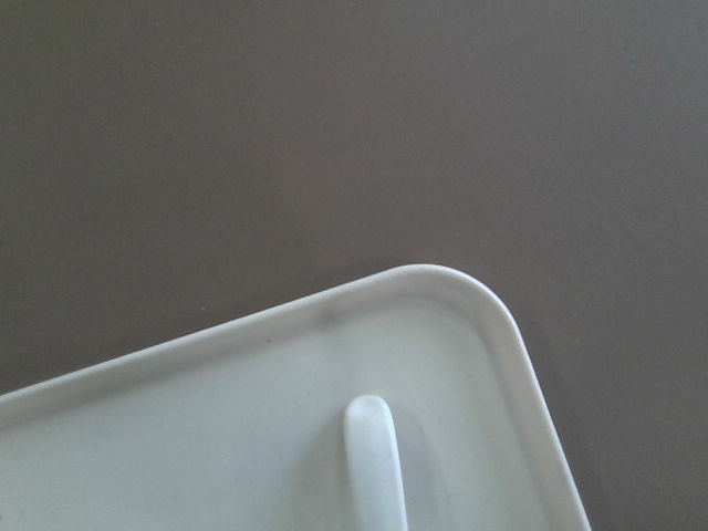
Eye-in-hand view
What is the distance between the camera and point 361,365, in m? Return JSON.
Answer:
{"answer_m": 0.183}
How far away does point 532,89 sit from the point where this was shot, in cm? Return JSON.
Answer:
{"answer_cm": 19.9}
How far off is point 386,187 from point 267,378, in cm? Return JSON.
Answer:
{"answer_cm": 8.3}
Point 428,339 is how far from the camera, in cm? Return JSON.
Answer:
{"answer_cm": 18.5}
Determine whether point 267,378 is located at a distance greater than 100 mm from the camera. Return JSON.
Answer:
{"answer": true}
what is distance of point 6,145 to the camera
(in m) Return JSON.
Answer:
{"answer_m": 0.194}
